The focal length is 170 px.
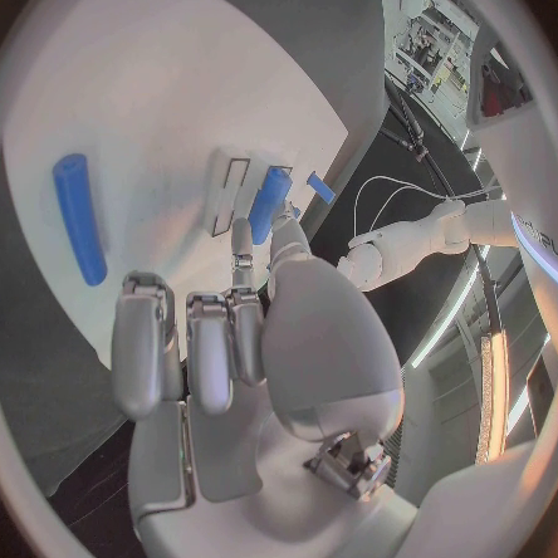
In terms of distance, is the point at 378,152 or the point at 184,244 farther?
the point at 378,152

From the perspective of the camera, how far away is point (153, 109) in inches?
1.82

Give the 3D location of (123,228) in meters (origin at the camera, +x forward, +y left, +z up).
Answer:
(0.067, 0.085, 0.022)

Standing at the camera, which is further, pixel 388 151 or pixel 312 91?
pixel 388 151

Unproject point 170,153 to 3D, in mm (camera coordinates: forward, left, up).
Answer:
(67, 57, 52)

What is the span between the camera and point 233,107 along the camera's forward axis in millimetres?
78

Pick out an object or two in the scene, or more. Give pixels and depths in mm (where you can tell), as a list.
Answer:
- blue block (272,199): 136 mm
- blue cylinder (79,219)

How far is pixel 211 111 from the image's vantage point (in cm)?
7.0

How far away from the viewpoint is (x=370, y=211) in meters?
0.631

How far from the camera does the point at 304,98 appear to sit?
11.8cm

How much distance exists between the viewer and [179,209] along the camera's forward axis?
0.095 meters

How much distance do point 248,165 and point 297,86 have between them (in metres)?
0.072

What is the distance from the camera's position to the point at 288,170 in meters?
0.143

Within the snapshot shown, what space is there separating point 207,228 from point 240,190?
0.119 feet

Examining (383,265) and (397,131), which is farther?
(397,131)

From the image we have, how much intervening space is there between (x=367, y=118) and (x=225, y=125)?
0.397 metres

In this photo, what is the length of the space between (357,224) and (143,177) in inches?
29.90

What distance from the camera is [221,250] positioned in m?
0.175
